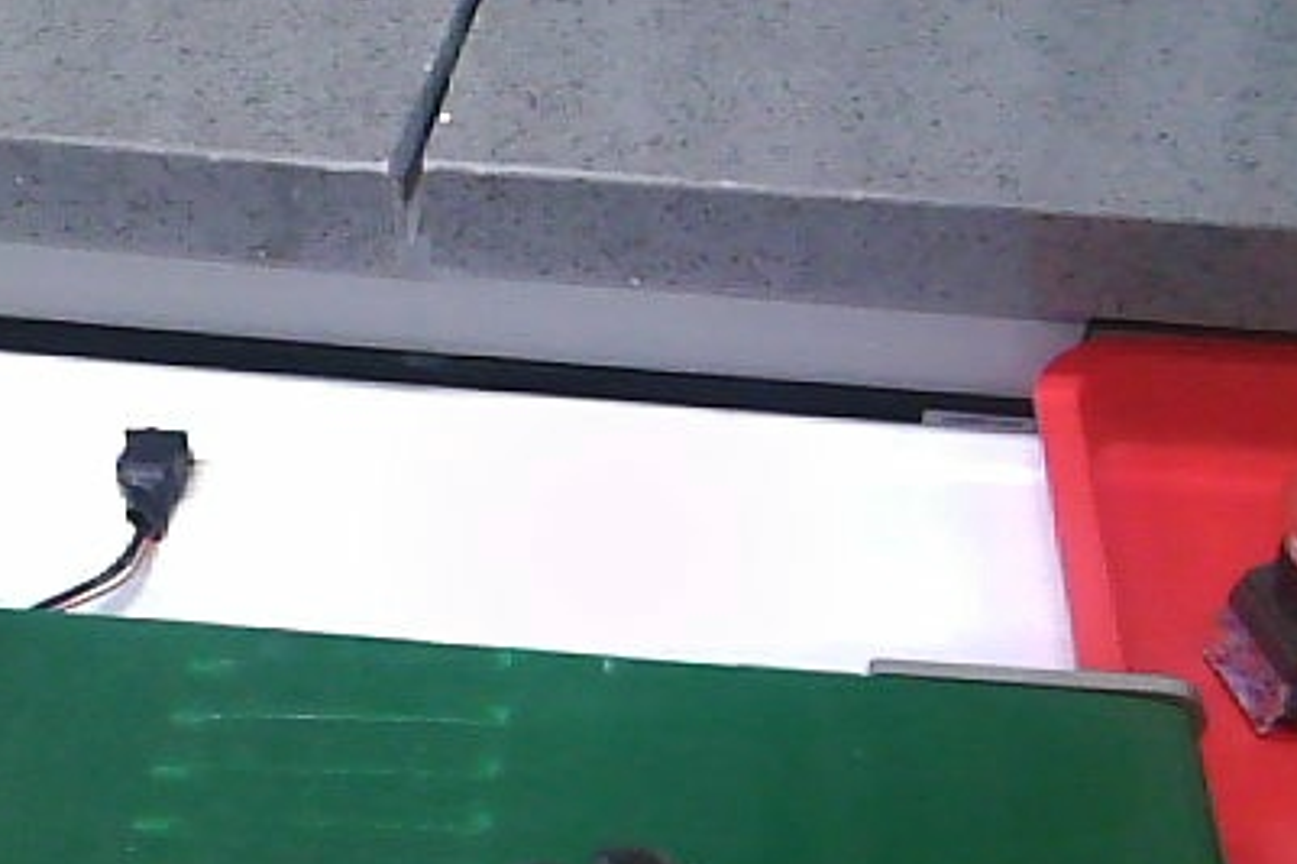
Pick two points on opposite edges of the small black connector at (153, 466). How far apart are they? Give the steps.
Actual size ≈ 3.3 cm
Opposite edges: (134, 526), (166, 431)
Size in the image = √((166 − 134)² + (526 − 431)²) = 100 px
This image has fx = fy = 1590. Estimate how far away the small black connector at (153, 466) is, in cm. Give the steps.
Depth = focal length × actual size / size in the image = 1590 × 3.3 / 100 = 52.5 cm
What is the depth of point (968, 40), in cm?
54.4
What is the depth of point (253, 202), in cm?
50.5
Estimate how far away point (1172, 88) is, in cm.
52.2
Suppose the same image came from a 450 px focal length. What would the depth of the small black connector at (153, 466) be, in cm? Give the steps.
Depth = focal length × actual size / size in the image = 450 × 3.3 / 100 = 14.8 cm
